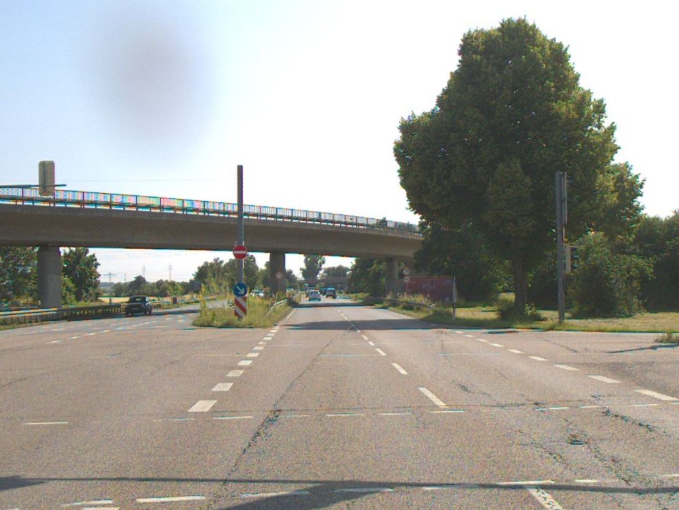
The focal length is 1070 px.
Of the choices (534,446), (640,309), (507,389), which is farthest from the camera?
(640,309)

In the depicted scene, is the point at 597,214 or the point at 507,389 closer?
the point at 507,389

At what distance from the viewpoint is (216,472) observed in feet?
29.2

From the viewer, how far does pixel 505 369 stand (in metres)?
21.1

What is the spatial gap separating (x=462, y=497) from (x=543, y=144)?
4832 cm

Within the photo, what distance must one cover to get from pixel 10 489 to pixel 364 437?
4.15 m

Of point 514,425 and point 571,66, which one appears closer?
point 514,425

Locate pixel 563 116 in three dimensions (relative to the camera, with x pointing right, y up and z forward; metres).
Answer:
(10.92, 6.47, 52.35)

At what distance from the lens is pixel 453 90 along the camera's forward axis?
181ft

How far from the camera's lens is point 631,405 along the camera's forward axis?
14364 mm

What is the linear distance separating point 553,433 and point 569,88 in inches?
1779

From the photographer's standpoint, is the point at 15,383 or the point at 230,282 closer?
the point at 15,383

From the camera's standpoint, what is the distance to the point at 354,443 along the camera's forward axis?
428 inches

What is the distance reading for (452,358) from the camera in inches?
958

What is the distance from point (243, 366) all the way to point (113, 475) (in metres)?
13.2

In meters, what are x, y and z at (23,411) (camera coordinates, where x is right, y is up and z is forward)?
(-4.02, -1.89, 13.52)

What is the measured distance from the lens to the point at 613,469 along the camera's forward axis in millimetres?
9327

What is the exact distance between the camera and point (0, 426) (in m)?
12.0

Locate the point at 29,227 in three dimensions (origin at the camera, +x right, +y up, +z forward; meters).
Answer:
(-20.47, 1.70, 70.61)

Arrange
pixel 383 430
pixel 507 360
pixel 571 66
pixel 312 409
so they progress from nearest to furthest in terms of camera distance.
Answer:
pixel 383 430 < pixel 312 409 < pixel 507 360 < pixel 571 66

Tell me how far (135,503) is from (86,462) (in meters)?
2.18

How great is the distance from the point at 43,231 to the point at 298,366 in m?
53.4

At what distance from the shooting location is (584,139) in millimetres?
53194
